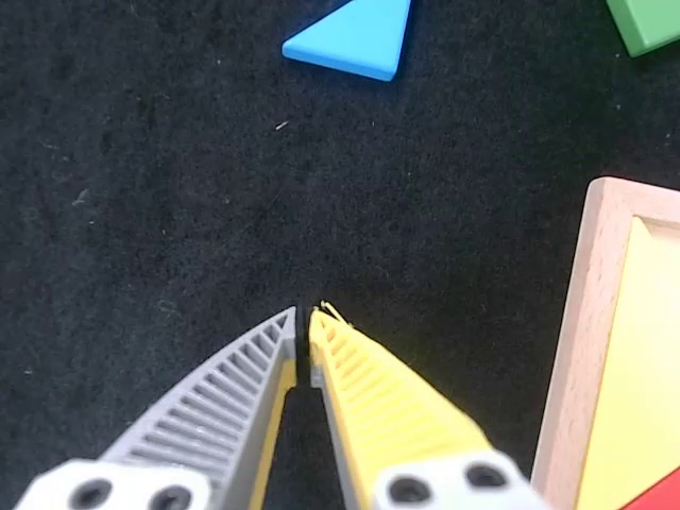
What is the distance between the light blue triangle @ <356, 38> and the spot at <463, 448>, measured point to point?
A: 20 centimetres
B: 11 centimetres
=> B
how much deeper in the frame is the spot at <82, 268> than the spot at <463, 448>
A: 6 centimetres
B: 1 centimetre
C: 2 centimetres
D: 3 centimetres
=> A
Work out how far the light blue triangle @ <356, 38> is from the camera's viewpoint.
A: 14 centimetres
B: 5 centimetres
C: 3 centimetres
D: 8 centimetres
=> A
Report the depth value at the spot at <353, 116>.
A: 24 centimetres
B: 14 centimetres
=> B
